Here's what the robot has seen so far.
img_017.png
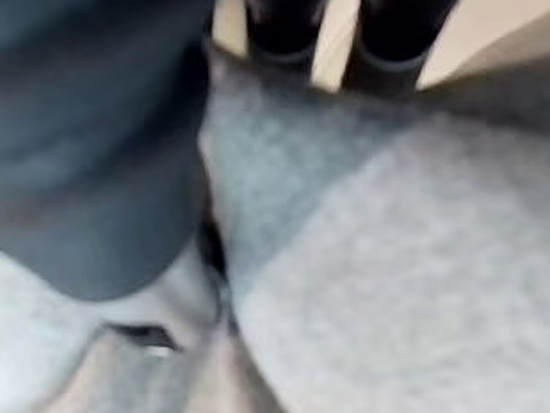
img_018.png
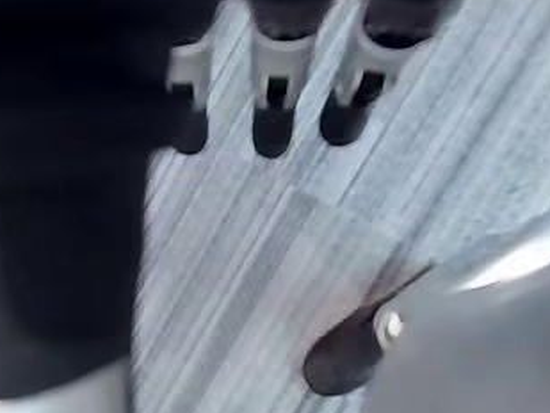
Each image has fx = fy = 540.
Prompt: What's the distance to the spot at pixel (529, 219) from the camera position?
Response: approximately 546mm

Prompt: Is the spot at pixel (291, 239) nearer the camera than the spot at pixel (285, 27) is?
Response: nope

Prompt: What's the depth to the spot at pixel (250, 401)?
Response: approximately 559mm

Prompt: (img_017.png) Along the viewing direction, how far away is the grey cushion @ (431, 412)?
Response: approximately 85mm

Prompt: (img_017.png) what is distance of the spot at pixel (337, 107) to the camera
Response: approximately 108mm

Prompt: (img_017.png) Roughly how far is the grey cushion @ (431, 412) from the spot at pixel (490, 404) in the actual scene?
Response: approximately 8mm

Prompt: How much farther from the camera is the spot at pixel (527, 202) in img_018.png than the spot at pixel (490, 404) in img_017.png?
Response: 467mm

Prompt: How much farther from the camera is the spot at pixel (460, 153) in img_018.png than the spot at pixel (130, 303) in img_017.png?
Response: 473mm

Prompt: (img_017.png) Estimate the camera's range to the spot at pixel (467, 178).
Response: approximately 96mm

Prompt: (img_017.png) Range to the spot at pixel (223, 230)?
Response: approximately 107mm

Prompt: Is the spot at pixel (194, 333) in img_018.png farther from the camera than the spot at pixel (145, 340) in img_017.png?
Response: yep

